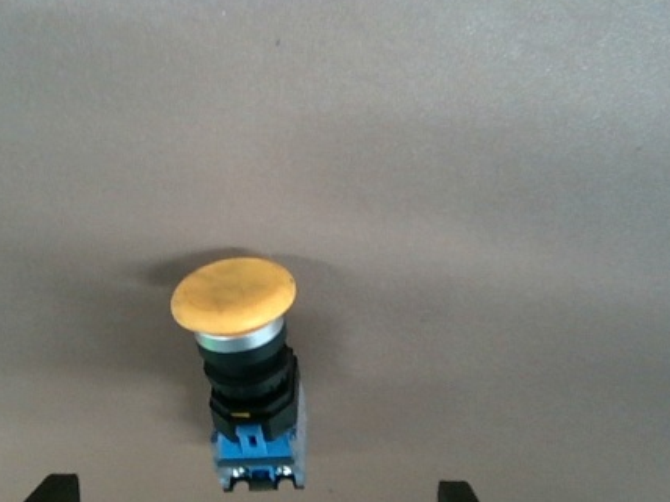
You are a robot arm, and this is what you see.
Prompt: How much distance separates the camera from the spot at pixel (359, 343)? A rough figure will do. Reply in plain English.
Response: Somewhere near 9 inches.

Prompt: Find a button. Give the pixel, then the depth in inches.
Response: (243, 374), 7 inches

